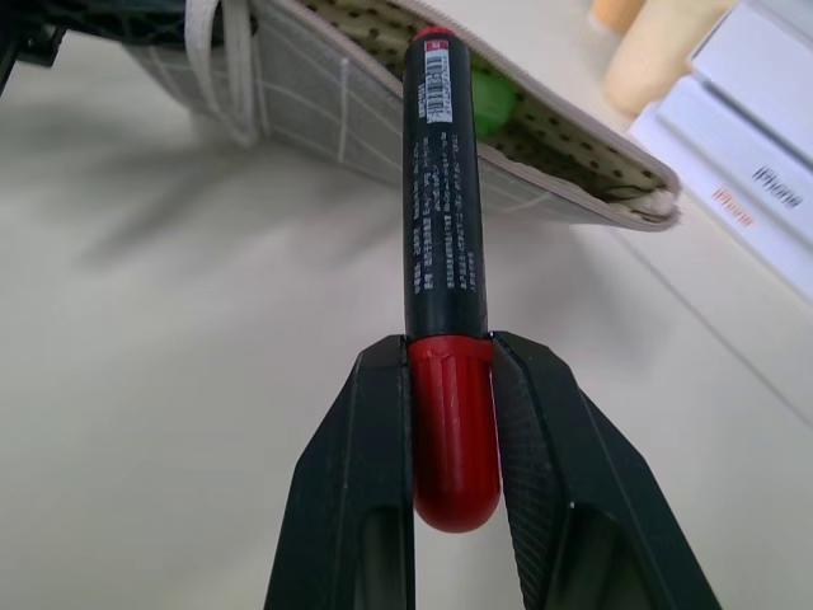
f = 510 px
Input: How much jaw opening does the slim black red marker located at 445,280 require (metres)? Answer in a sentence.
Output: The estimated width of the slim black red marker located at 445,280 is 0.015 m.
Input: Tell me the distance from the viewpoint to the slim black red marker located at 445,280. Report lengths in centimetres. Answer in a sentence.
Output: The distance between the lens and the slim black red marker located at 445,280 is 9.5 cm.
